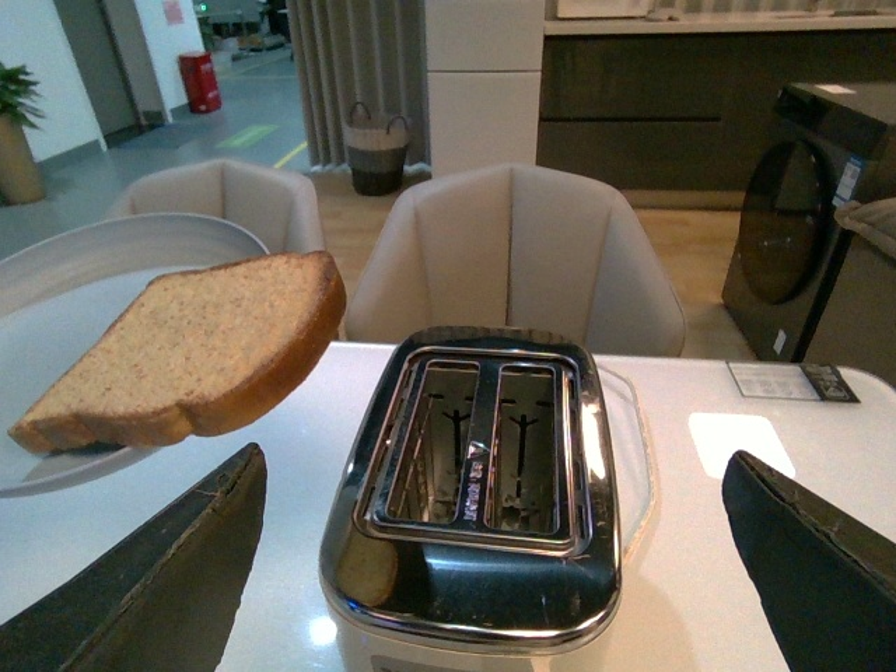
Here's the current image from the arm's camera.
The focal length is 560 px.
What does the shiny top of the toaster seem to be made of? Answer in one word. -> Metal
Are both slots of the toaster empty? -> Yes, both are empty.
how wide is the toaster at pixel <478, 559>, more than 30 cm? (yes/no) -> No.
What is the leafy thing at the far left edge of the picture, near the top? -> A potted plant
